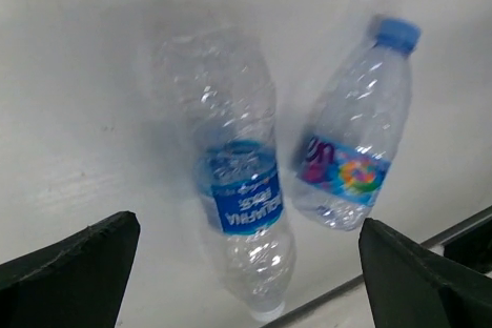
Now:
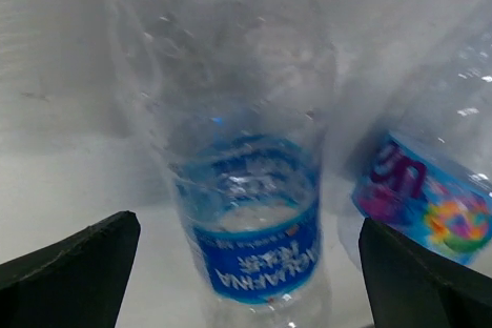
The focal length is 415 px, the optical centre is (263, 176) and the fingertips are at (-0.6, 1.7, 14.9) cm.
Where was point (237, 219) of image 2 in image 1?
[235, 178]
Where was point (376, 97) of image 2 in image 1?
[301, 113]
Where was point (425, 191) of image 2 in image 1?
[336, 159]
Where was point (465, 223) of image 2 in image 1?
[362, 172]
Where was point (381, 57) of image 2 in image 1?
[299, 89]
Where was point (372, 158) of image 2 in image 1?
[305, 150]
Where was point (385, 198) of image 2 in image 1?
[315, 168]
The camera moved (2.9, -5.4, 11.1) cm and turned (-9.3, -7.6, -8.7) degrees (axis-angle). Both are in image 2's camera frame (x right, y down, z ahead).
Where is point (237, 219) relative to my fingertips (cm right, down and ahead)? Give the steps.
Same point in image 1: (235, 178)
Lens distortion: small
Corrected for the turn = (235, 178) rotated by (9.3, 7.6, 8.7) degrees = (295, 110)
Parallax in y = 110 - 219 = -109 px
Pixels from centre = 110 - 176 = -66 px
Depth = (focal length · move down - pixels from centre · move ahead) / parallax = (415 · (-5.4) - (-66) · 11.1) / (-109) = (-2241 - (-732.6)) / (-109) = -1508.4 / (-109) = 13.8 cm
Right of the camera = (x - centre x) · depth / focal length = (237 - 263) · 13.8 / 415 = -0.9 cm
Down from the camera = (y - centre y) · depth / focal length = (219 - 176) · 13.8 / 415 = 1.4 cm
Offset = (right, down, depth) - fingertips = (-0.9, 1.4, 13.8) - (-0.6, 1.7, 14.9) = (-0.3, -0.3, -1.1) cm
Would the fingertips close on that exact spot? yes
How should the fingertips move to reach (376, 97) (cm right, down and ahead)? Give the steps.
Same point in image 1: (301, 113)
Lens distortion: small
Corrected for the turn = (301, 113) rotated by (9.3, 7.6, 8.7) degrees = (375, 51)
Parallax in y = 51 - 97 = -46 px
Pixels from centre = 51 - 176 = -125 px
Depth = (focal length · move down - pixels from centre · move ahead) / parallax = (415 · (-5.4) - (-125) · 11.1) / (-46) = (-2241 - (-1387.5)) / (-46) = -853.5 / (-46) = 18.6 cm
Right of the camera = (x - centre x) · depth / focal length = (376 - 263) · 18.6 / 415 = 5.1 cm
Down from the camera = (y - centre y) · depth / focal length = (97 - 176) · 18.6 / 415 = -3.5 cm
Offset = (right, down, depth) - fingertips = (5.1, -3.5, 18.6) - (-0.6, 1.7, 14.9) = (5.7, -5.2, 3.7) cm
Would the fingertips close on that exact spot? no
